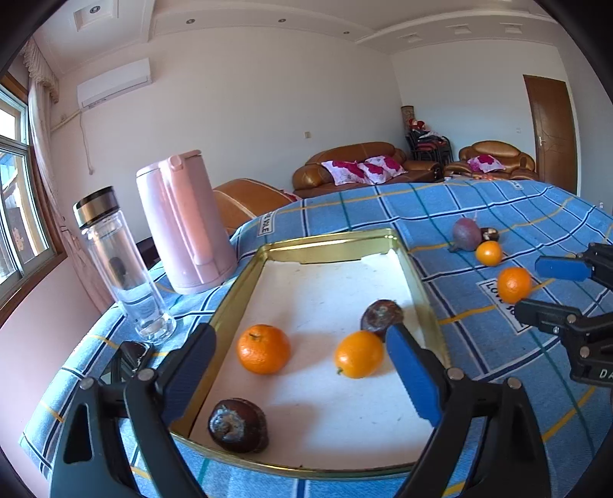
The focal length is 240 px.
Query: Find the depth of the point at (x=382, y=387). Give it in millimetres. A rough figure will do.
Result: approx. 156 mm
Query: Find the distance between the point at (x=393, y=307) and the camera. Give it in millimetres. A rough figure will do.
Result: approx. 196 mm
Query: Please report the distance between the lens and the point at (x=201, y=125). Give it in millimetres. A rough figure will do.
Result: approx. 1983 mm
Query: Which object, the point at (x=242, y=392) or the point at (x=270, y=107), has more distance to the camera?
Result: the point at (x=270, y=107)
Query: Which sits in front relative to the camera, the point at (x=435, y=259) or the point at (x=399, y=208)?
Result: the point at (x=435, y=259)
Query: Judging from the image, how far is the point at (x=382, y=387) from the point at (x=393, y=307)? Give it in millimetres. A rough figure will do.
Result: approx. 72 mm
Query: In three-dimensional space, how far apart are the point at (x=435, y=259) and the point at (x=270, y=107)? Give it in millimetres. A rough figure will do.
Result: approx. 2771 mm
